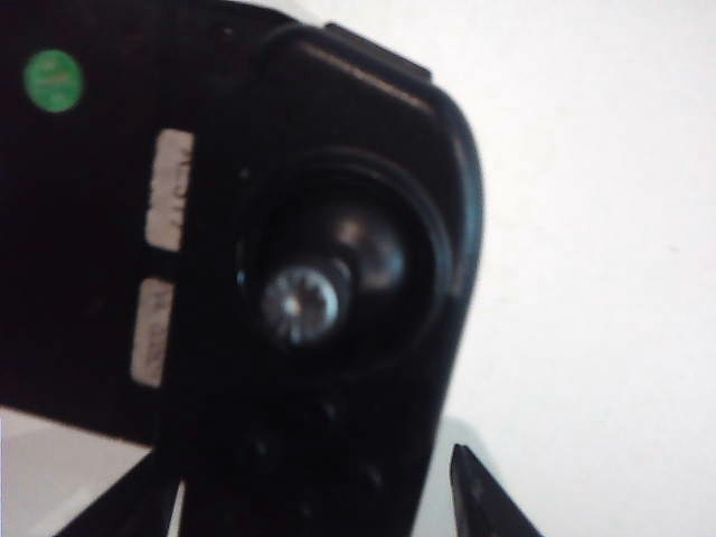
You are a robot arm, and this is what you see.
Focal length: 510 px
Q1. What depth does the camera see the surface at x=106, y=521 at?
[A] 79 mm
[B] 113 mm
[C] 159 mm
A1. [A] 79 mm

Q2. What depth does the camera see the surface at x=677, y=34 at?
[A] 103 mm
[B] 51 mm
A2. [A] 103 mm

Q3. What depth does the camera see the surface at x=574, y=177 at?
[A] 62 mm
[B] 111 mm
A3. [B] 111 mm

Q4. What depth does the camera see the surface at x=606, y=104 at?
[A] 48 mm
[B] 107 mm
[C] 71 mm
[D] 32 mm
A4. [B] 107 mm

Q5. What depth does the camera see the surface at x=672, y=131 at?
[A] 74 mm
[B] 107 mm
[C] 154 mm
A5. [B] 107 mm

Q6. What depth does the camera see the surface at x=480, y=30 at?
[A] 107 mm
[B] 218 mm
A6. [A] 107 mm

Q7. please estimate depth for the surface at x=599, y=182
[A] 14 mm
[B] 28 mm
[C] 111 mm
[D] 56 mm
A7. [C] 111 mm

